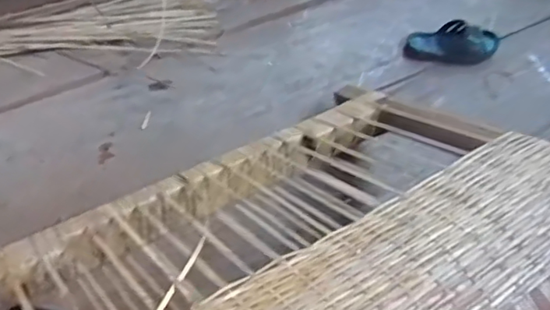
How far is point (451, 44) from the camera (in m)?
1.516
